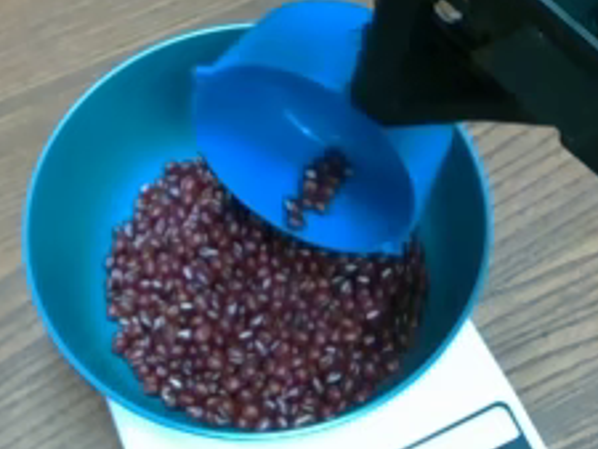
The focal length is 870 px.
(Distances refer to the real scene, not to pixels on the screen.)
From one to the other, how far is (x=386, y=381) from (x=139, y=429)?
0.340 ft

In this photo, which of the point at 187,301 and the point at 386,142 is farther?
the point at 187,301

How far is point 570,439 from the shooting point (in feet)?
1.234

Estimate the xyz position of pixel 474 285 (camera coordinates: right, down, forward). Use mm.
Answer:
(59, 20, 297)

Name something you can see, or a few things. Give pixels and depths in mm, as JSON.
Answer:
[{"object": "blue bowl", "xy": [83, 203], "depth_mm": 349}, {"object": "scoop", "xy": [296, 131], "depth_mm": 297}]

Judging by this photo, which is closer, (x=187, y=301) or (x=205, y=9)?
(x=187, y=301)

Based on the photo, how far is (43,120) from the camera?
17.94 inches

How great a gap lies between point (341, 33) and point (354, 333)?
0.409 ft

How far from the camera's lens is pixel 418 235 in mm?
361

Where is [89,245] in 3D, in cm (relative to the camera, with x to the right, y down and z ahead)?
(-8.5, 0.8, 35.2)

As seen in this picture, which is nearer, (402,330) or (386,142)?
(386,142)

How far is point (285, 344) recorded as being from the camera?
334mm

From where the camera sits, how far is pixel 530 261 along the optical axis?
415 millimetres

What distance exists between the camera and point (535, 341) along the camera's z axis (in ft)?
1.301

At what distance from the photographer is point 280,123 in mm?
295

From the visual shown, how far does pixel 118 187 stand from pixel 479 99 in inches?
7.70

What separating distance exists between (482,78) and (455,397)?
18.5 cm

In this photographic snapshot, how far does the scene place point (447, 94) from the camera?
0.723ft
